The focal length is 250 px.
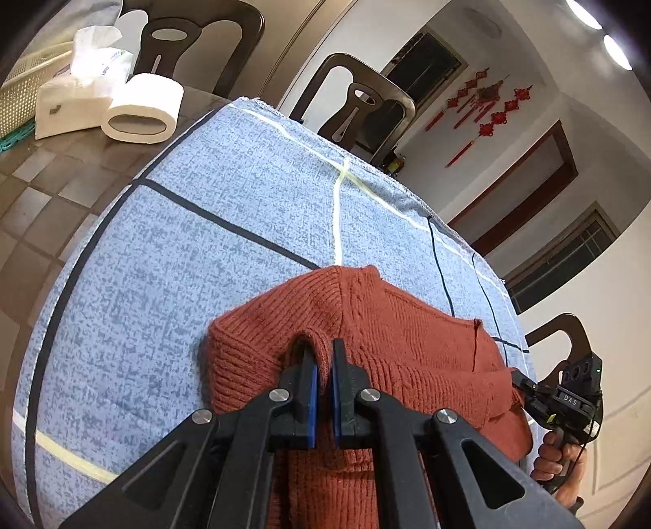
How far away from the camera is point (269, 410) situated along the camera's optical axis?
0.228 ft

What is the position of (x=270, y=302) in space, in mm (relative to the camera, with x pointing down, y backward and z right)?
(13, -135, -28)

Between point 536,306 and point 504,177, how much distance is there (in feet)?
4.41

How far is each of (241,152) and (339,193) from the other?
4.53 inches

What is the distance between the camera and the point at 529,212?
2081 mm

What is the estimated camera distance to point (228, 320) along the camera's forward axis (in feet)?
0.37

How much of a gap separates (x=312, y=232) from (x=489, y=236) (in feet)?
10.44

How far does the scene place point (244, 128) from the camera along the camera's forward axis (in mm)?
209

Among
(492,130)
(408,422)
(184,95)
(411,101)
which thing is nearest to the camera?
(408,422)

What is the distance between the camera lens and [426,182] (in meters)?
2.41

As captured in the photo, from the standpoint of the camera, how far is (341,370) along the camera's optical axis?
94 mm

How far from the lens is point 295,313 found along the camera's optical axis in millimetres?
139

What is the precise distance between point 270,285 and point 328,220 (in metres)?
0.10

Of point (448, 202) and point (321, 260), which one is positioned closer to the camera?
point (321, 260)

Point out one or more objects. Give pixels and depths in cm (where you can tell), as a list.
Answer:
- tissue box (81, 98)
- rust-red knitted sweater (391, 338): 17.7 cm
- blue checked cloth (195, 252): 12.8 cm
- woven basket (20, 94)
- toilet roll (143, 110): 14.0 cm

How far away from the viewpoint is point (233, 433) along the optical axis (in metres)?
0.06

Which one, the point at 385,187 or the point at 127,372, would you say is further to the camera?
the point at 385,187

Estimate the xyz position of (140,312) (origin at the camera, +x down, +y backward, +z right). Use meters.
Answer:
(0.015, -0.095, -0.085)
